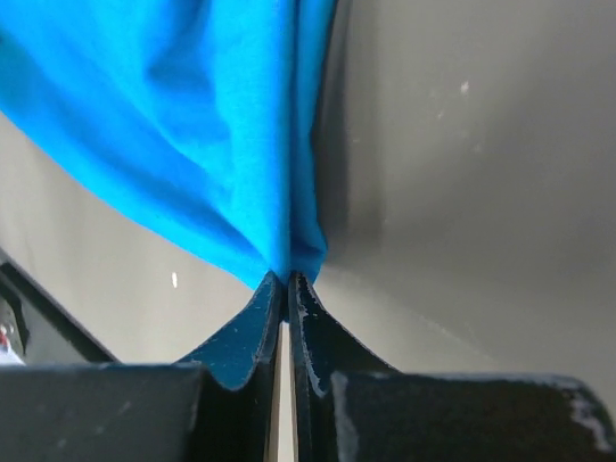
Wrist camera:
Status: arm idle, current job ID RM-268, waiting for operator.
Check if the spot at (523, 105) is closer to camera than the cloth at (186, 104). Write 1 for yes and 0 for no. Answer: 1
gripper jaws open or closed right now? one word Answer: Closed
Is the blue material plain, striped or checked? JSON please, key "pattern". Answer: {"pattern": "plain"}
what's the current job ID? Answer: Job ID RM-268
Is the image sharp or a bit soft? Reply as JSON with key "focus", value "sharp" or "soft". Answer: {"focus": "soft"}
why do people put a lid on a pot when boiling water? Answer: A lid traps heat and steam so the water boils faster.
Estimate the extra distance from the camera to the spot at (34, 192) compared with the spot at (297, 25). (Unit: cm) Write numbers in words. Answer: seventeen centimetres
The spot at (495, 354) and the spot at (297, 25): distance (cm)? Write numbers in words. Answer: eleven centimetres
Which object lies further away from the lens, the spot at (387, 239) or the spot at (563, 116)? Answer: the spot at (387, 239)
